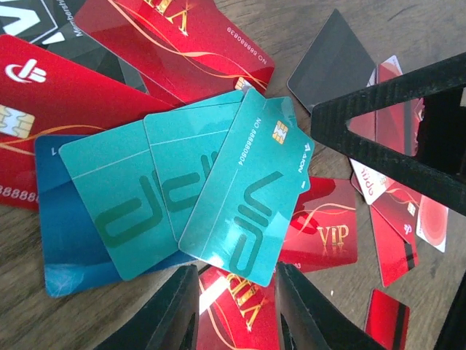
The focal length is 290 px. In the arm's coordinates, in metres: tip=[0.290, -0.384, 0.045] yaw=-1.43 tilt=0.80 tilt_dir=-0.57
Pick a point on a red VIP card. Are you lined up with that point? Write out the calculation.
Red VIP card: pixel (244, 309)
Going straight down, the gripper lands at: (195, 268)
Error right in the image ≈ 0.025 m
Error up in the image ≈ -0.021 m
Image right, in the arm's axes = (cos(yaw), sin(yaw)) = (cos(-1.43), sin(-1.43)) = (0.140, -0.990)
Image up, in the arm's axes = (-sin(yaw), cos(yaw)) = (0.990, 0.140)
Move = error right × image right + error up × image up = 0.025 × (0.140, -0.990) + (-0.021) × (0.990, 0.140) = (-0.017, -0.028) m
New position = tip + move = (0.290, -0.384) + (-0.017, -0.028) = (0.273, -0.412) m
Length of the move = √((-0.017)² + (-0.028)²) = 0.033 m
Lined up (within 0.02 m)? 0.033 ≥ 0.02, so no
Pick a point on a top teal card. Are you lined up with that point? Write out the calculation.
Top teal card: pixel (247, 197)
Going straight down, the gripper lands at: (195, 268)
Error right in the image ≈ 0.026 m
Error up in the image ≈ 0.032 m
Image right, in the arm's axes = (cos(yaw), sin(yaw)) = (cos(-1.43), sin(-1.43)) = (0.140, -0.990)
Image up, in the arm's axes = (-sin(yaw), cos(yaw)) = (0.990, 0.140)
Move = error right × image right + error up × image up = 0.026 × (0.140, -0.990) + 0.032 × (0.990, 0.140) = (0.035, -0.021) m
New position = tip + move = (0.290, -0.384) + (0.035, -0.021) = (0.325, -0.405) m
Length of the move = √(0.035² + (-0.021)²) = 0.041 m
Lined up (within 0.02 m)? 0.041 ≥ 0.02, so no
